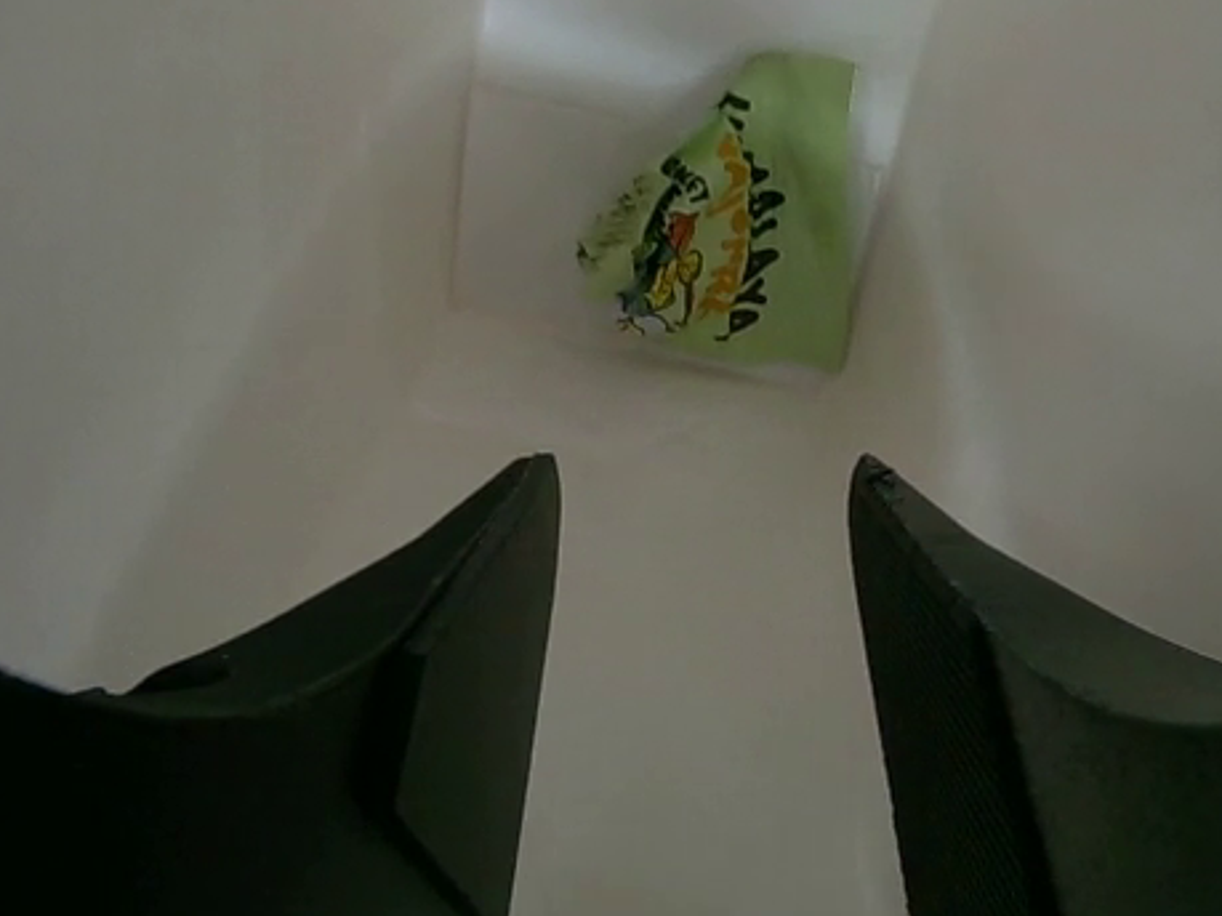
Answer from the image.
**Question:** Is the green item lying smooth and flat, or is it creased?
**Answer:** The green item is creased and partly folded over.

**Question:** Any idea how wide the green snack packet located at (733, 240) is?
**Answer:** approx. 6.6 centimetres

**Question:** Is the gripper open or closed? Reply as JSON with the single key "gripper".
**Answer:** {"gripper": "open"}

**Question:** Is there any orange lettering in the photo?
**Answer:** Yes, there is.

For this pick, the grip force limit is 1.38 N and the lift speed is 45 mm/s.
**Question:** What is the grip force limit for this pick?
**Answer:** 1.38 N

